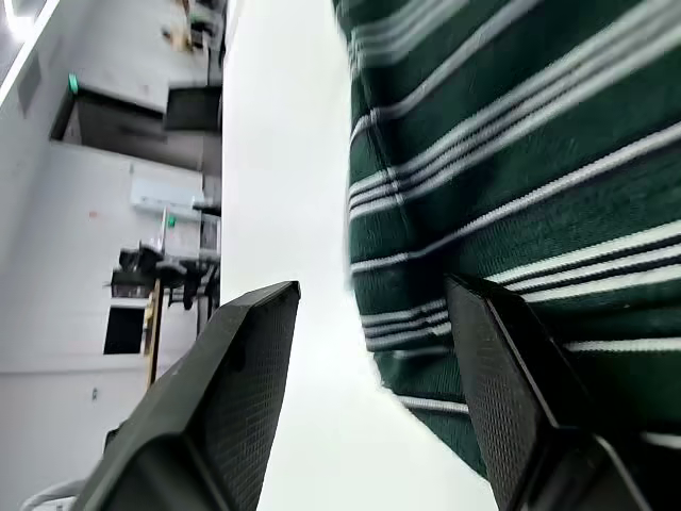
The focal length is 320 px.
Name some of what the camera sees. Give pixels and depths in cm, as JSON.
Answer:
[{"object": "striped fabric", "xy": [512, 138], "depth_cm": 8.7}]

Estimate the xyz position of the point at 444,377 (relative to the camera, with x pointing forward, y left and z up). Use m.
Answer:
(0.100, -0.028, -0.032)

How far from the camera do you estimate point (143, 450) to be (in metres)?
0.049

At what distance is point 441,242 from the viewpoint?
10.4 cm

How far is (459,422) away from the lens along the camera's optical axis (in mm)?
93

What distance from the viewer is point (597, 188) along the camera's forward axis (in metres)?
0.072

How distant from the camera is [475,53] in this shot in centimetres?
9.5

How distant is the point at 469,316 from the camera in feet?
0.248

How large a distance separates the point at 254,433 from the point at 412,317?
0.200ft

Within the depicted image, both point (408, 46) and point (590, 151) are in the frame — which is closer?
point (590, 151)

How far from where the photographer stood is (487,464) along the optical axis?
7.0cm

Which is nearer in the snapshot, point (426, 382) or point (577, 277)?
point (577, 277)

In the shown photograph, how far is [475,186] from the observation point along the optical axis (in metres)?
0.095

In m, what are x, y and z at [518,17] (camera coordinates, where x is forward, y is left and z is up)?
(0.085, -0.044, 0.068)

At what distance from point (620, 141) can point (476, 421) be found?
0.069 meters

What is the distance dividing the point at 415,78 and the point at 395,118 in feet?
0.047

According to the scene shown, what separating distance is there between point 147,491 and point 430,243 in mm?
92
